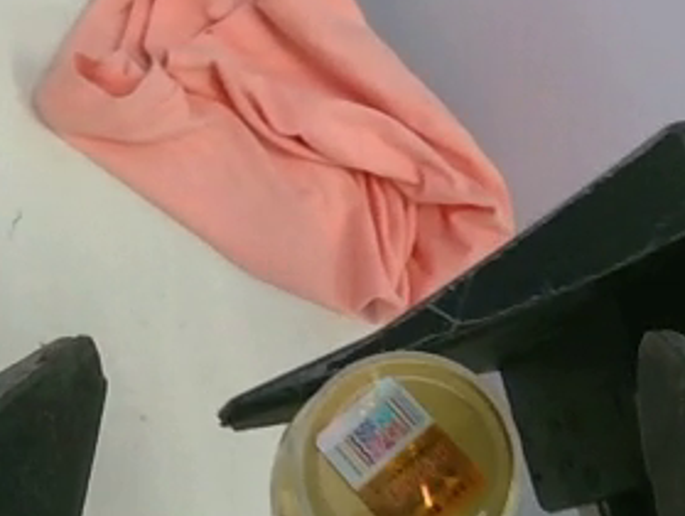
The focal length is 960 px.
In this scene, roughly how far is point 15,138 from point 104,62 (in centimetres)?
5.9

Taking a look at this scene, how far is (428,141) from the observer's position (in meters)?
0.660

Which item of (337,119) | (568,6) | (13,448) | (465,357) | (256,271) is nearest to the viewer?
(13,448)

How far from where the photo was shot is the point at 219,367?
52.8 cm

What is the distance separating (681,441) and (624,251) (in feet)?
0.210

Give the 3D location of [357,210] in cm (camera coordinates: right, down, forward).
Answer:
(1.0, -3.2, 63.9)

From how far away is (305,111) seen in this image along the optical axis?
0.606 metres

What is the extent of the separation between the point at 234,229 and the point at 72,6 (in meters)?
0.155

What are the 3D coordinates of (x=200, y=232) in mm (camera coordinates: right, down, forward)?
(-81, -15, 551)

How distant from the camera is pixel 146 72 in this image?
1.687ft

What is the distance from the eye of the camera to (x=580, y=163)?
0.736 meters

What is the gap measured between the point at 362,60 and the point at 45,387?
54.3 centimetres

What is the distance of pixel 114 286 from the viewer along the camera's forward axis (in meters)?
0.489

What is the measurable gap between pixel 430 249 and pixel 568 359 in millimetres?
439

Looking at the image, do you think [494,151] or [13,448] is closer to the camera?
[13,448]

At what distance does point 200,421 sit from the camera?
0.502 metres

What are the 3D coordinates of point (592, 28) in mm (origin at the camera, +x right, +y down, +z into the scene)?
(194, -178, 729)

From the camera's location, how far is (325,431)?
16.4 centimetres

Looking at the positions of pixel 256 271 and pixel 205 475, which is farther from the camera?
pixel 256 271

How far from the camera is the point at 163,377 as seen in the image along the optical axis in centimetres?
49.3

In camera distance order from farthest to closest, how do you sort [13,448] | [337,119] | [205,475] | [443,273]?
[443,273] > [337,119] > [205,475] > [13,448]

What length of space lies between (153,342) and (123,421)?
0.049 m
